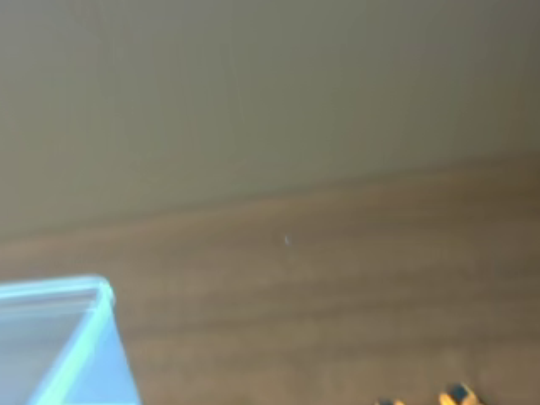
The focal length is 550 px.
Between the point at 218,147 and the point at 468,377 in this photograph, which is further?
the point at 218,147

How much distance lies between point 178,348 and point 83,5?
14.20 inches

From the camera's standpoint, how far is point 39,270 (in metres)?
0.587

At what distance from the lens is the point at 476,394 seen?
12.49 inches

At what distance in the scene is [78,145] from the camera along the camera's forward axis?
2.052 ft

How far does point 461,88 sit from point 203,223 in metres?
0.306

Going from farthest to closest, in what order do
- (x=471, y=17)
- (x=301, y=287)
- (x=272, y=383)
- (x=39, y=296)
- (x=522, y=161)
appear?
1. (x=522, y=161)
2. (x=471, y=17)
3. (x=301, y=287)
4. (x=272, y=383)
5. (x=39, y=296)

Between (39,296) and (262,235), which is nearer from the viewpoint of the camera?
(39,296)

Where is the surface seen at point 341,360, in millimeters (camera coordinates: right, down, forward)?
(49, 107, 366)

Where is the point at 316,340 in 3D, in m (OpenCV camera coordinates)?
(0.033, 0.099, 0.390)

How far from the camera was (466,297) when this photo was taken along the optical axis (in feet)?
1.315

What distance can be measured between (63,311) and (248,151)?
330 millimetres

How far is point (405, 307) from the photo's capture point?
1.328 feet

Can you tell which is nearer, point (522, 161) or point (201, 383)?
point (201, 383)

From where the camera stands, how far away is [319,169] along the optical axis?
0.621 meters

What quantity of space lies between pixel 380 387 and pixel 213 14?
15.43 inches

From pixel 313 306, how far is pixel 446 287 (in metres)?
0.102

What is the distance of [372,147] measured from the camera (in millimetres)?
606

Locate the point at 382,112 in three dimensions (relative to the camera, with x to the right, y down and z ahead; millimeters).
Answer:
(118, -94, 587)

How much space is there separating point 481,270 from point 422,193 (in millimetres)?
152

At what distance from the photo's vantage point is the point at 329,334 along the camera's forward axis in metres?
0.393

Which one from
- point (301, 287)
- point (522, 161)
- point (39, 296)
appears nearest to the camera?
point (39, 296)

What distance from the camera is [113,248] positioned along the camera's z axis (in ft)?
1.961
